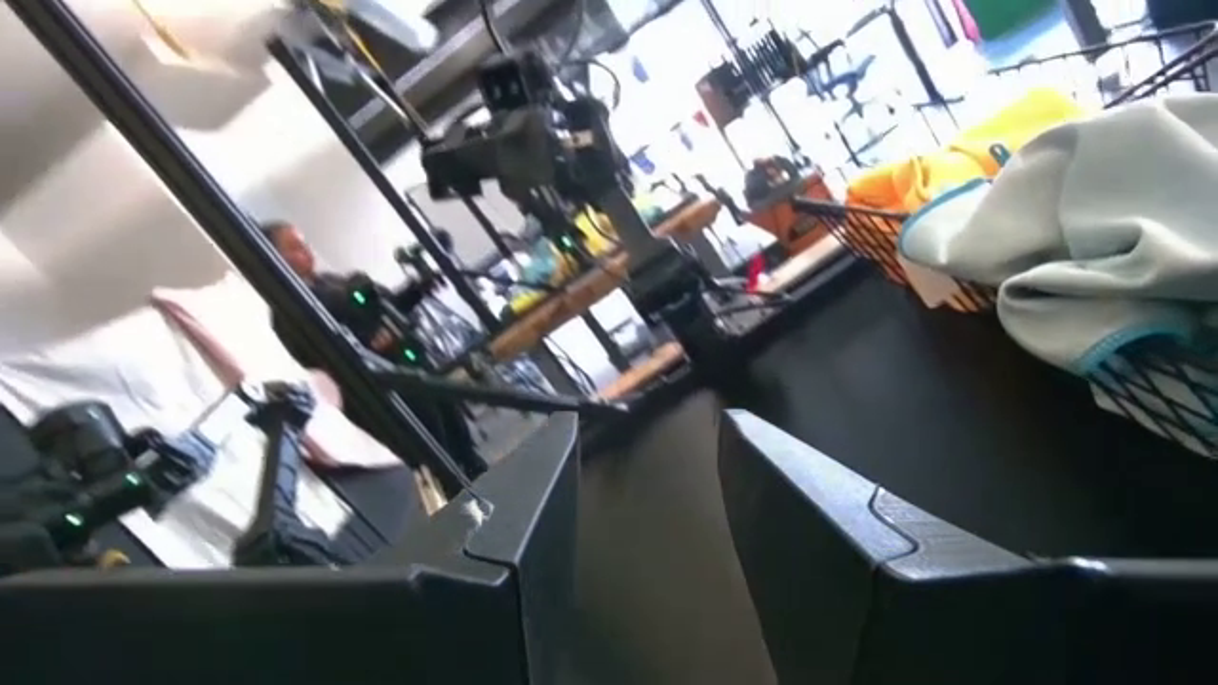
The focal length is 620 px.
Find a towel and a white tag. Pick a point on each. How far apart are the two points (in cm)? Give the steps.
Towel: at (903, 183), depth ≈ 45.0 cm
White tag: at (933, 292), depth ≈ 42.2 cm
Offset across the image ≈ 8.2 cm
Depth offset = 45.0 − 42.2 = 2.8 cm
Straight-line distance = √(offset across the image² + depth offset²) = √(8.2² + 2.8²) = 8.7 cm
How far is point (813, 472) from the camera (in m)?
0.08
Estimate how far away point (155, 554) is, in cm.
253.0
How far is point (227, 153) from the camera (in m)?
3.69
